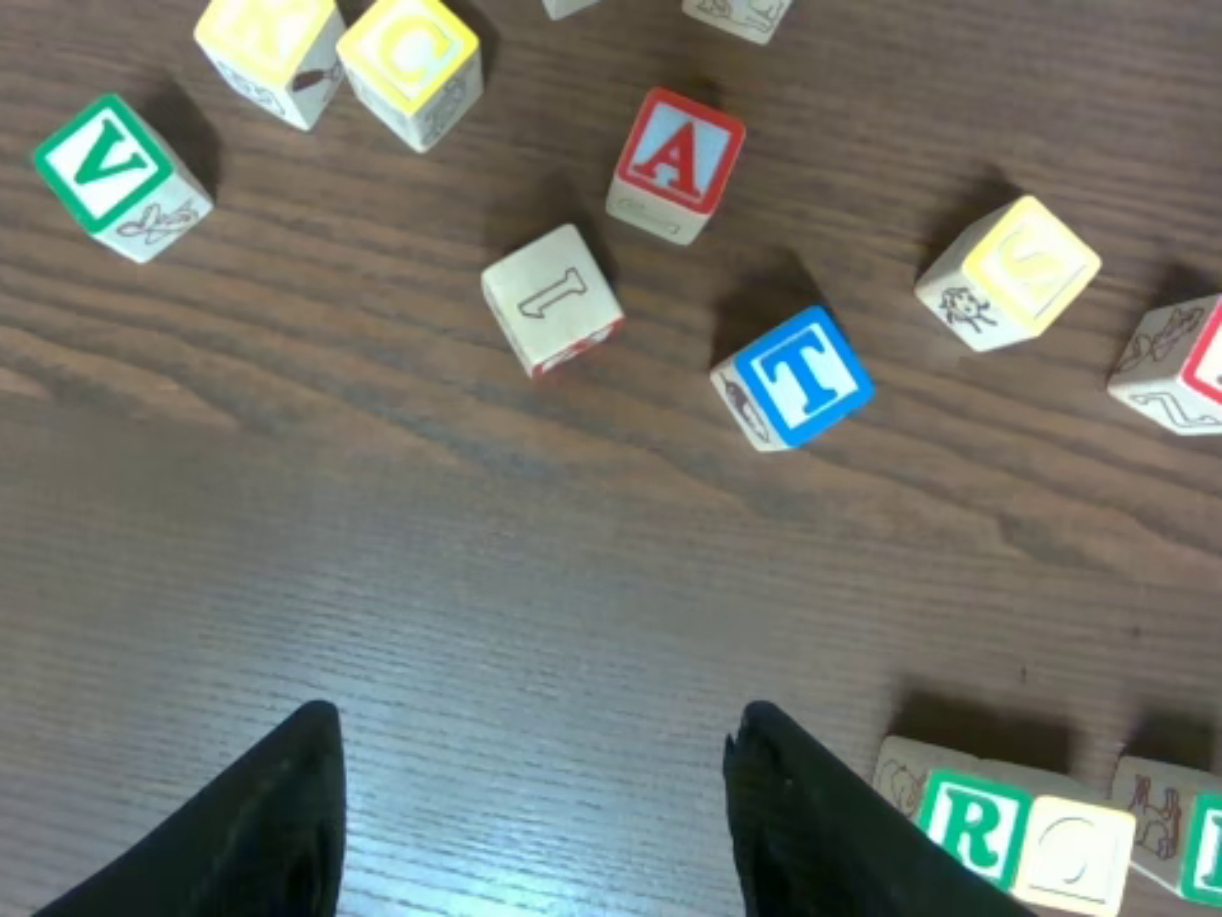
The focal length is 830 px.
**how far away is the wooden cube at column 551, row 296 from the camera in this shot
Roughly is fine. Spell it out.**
two hundred twenty-six millimetres

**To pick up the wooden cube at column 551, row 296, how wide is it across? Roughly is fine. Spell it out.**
thirty-one millimetres

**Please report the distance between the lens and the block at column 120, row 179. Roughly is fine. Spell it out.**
two hundred twenty-six millimetres

